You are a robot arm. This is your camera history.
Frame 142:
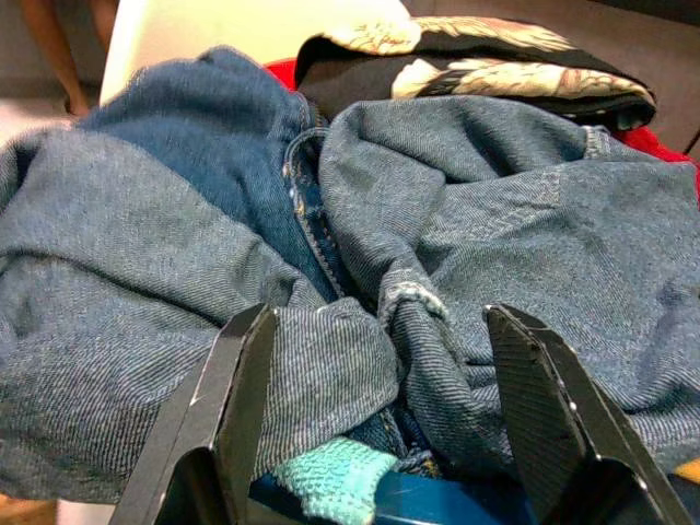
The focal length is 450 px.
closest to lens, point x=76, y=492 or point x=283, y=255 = point x=76, y=492
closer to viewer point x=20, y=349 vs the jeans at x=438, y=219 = point x=20, y=349
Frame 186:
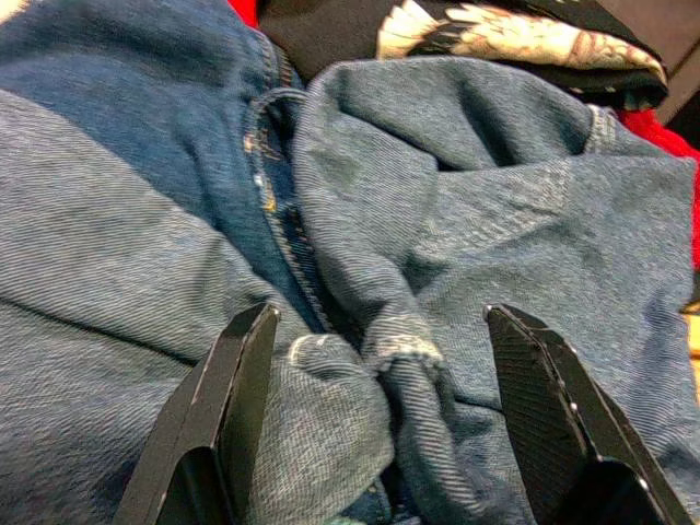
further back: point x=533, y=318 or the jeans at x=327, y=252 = the jeans at x=327, y=252
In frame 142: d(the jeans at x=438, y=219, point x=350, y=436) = 3.6 inches
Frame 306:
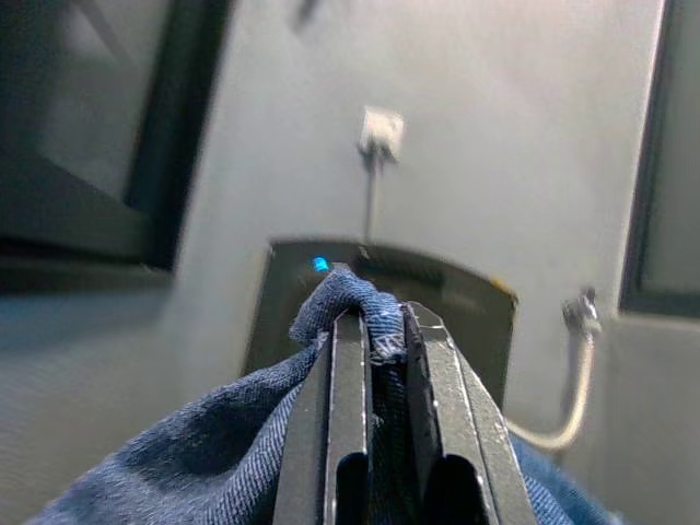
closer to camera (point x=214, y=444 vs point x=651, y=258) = point x=214, y=444
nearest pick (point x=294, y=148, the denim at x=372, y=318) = the denim at x=372, y=318
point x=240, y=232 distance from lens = 33.5 inches
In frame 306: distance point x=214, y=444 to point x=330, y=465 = 2.5 inches
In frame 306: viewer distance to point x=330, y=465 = 2.6 inches
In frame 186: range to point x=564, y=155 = 7.2 inches
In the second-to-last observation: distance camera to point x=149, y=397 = 3.6 inches
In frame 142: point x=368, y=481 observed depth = 4.0 inches
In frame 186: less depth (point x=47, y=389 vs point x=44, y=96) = point x=47, y=389
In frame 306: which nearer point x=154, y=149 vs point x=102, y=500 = point x=102, y=500
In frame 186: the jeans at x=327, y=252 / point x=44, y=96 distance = 3.7 inches
